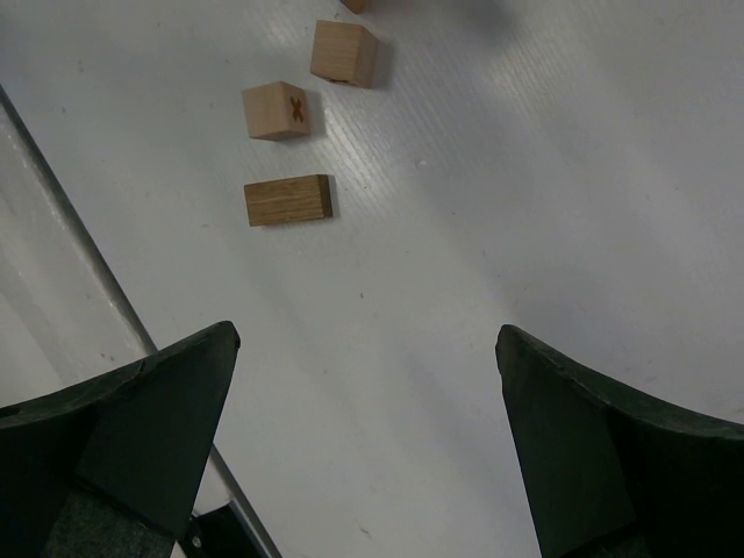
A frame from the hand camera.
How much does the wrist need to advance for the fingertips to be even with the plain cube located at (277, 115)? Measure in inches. Roughly 7.0 in.
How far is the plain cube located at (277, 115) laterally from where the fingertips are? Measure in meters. Just about 0.062 m left.
